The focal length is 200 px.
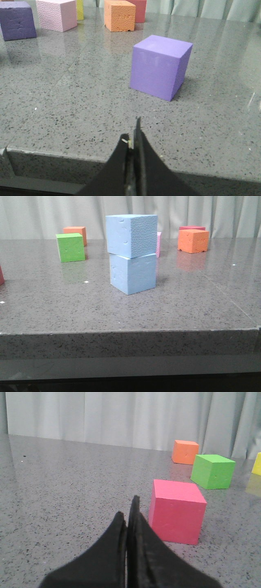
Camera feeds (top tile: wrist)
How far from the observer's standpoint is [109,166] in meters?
0.08

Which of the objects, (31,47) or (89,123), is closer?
(89,123)

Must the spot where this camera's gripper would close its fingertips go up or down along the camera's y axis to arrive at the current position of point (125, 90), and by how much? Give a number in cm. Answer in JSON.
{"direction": "up", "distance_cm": 3.5}

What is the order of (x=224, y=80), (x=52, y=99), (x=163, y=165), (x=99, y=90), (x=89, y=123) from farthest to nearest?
(x=224, y=80) > (x=99, y=90) > (x=52, y=99) > (x=89, y=123) > (x=163, y=165)

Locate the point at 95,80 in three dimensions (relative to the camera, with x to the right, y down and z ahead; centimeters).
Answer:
(-4.8, -1.7, 28.4)

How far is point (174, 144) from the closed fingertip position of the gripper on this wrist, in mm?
90

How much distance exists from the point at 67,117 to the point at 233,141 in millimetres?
172

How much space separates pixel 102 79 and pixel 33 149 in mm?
138

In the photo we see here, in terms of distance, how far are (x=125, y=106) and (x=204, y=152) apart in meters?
0.10

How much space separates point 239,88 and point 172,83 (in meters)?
0.12

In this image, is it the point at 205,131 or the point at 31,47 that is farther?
the point at 31,47

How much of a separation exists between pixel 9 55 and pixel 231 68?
379 mm

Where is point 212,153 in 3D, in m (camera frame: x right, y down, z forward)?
(0.078, 0.056, 0.189)

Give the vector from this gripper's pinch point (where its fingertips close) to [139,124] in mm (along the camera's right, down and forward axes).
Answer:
(3, -13, 4)

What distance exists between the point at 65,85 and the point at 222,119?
19.9cm

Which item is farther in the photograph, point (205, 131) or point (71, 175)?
point (205, 131)

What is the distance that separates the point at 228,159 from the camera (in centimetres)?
18.5

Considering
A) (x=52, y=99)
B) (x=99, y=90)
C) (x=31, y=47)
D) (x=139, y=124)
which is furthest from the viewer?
(x=31, y=47)

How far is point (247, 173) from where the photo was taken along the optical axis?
174 millimetres

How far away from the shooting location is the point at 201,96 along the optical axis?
0.27 meters

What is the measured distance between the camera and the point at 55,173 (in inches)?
7.29

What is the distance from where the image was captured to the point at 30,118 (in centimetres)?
21.1

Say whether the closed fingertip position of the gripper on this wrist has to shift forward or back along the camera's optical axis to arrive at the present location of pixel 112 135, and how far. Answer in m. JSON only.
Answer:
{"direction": "forward", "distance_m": 0.082}

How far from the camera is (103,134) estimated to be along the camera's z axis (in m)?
0.20

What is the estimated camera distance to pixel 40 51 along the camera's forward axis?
0.35m

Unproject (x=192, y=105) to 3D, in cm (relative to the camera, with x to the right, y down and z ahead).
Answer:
(7.9, 1.5, 25.2)

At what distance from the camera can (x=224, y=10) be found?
68.4 centimetres
